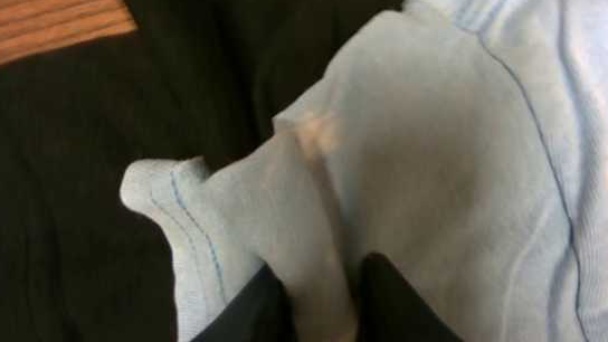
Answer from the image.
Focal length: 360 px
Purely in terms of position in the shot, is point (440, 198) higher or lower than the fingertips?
In the shot, point (440, 198) appears higher than the fingertips.
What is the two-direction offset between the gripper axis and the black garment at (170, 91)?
You'd move 1.7 inches left and 1.7 inches up.
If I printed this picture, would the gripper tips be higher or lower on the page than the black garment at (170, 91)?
The gripper tips are lower in the picture.
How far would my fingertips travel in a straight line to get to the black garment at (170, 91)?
My estimate: 2.5 inches.
